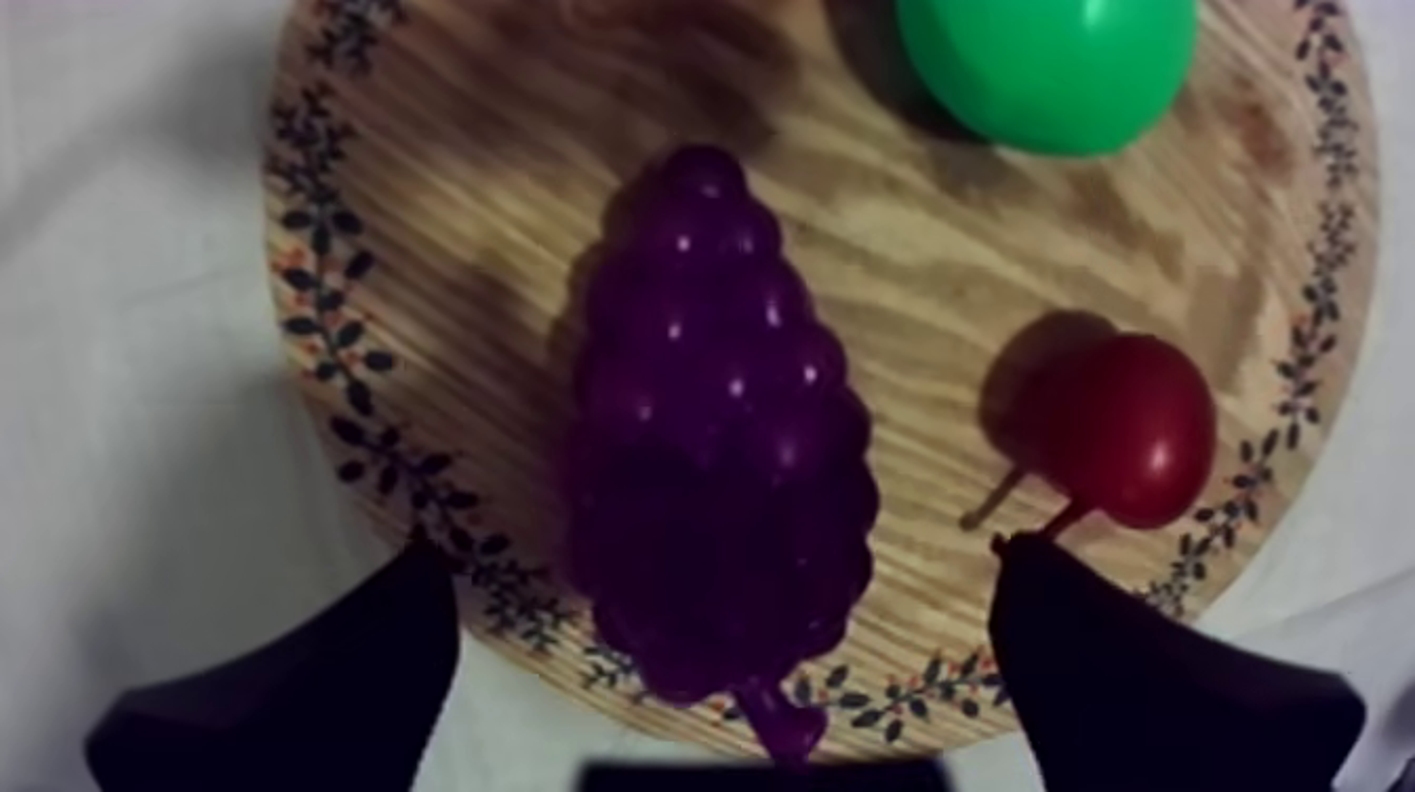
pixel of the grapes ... (727, 445)
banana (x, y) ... not in the image
